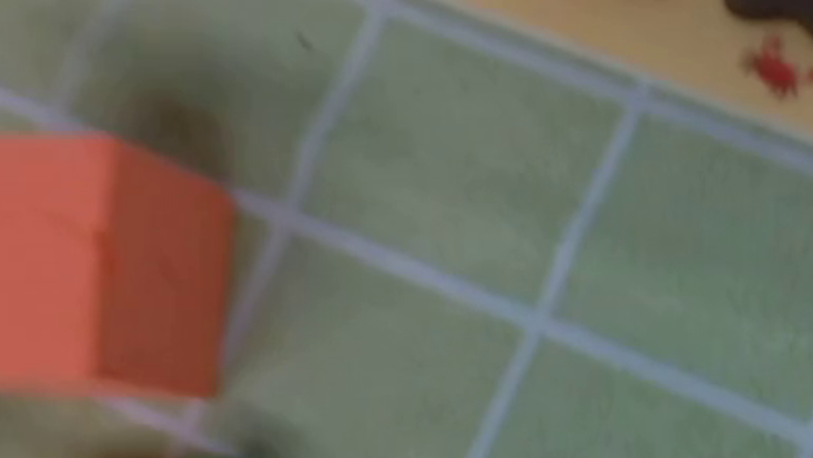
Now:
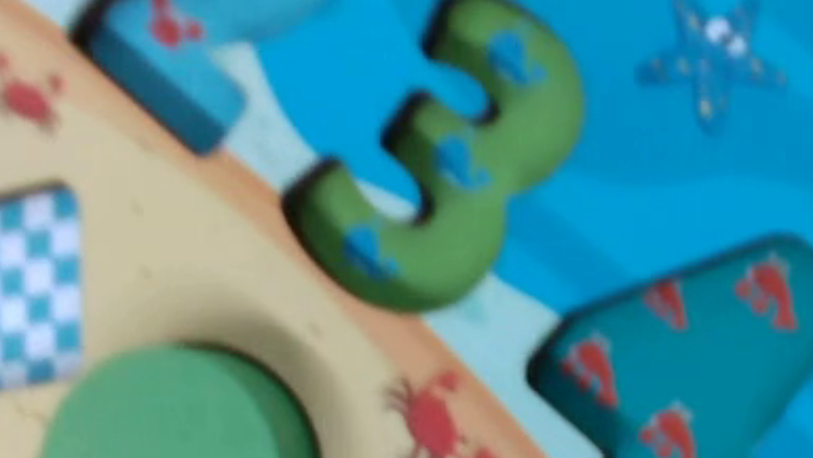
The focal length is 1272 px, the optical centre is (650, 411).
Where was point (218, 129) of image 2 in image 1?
out of view
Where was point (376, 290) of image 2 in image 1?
out of view
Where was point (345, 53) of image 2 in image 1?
out of view
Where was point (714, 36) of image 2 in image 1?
out of view
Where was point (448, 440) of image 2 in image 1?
out of view
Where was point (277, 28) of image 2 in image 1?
out of view
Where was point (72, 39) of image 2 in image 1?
out of view
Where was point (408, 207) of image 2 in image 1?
out of view
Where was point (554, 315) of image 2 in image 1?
out of view
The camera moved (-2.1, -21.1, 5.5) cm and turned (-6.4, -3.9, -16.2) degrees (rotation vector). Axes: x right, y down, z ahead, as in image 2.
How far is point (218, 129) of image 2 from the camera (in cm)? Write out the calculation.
Match in image 1: out of view, so can't triangulate
Depth: about 16.1 cm
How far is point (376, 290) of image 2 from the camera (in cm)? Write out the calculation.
Match in image 1: out of view, so can't triangulate
Depth: about 15.5 cm
